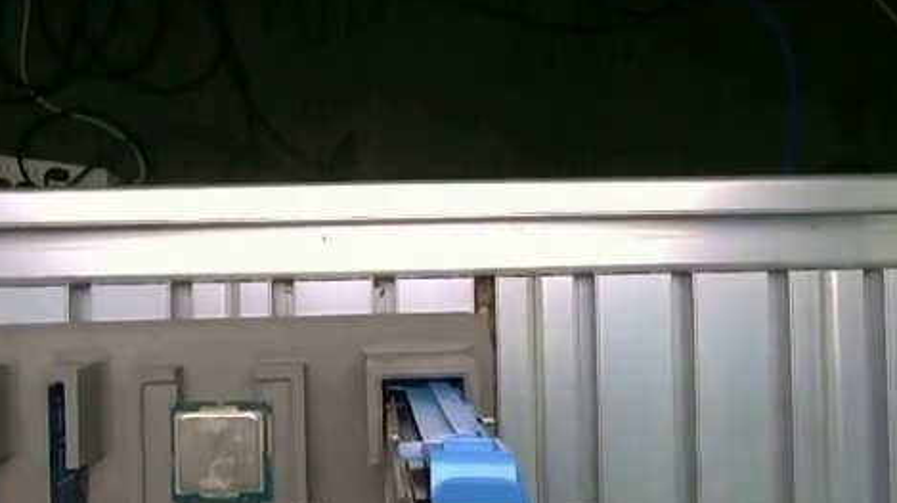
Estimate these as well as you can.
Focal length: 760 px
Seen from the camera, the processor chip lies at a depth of 273 millimetres.
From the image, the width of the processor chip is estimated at 34 millimetres.
